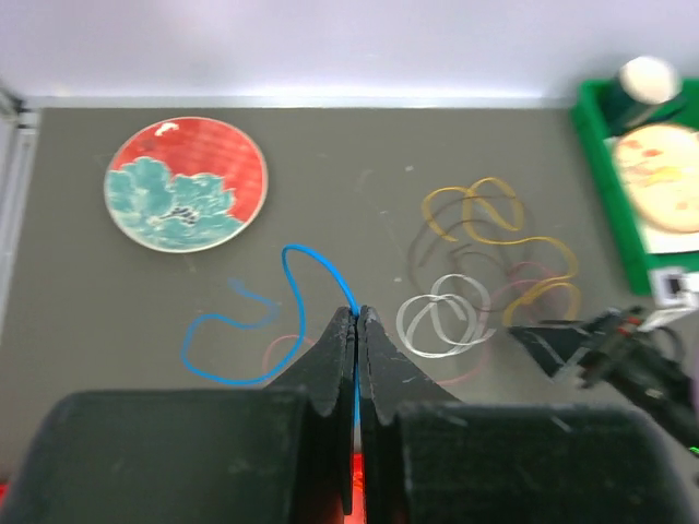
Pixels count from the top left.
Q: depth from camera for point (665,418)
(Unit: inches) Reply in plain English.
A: The estimated depth of point (665,418) from the camera is 16.1 inches.
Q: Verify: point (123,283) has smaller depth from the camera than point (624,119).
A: yes
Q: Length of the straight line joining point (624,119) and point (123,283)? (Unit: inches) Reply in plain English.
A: Point (123,283) lies at a distance from point (624,119) of about 31.2 inches.
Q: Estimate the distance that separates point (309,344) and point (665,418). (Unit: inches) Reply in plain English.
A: The segment joining point (309,344) and point (665,418) has a length of 15.7 inches.
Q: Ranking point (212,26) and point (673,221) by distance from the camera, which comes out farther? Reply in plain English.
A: Between point (673,221) and point (212,26), the one that lies farther from the camera is point (673,221).
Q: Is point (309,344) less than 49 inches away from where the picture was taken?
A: yes
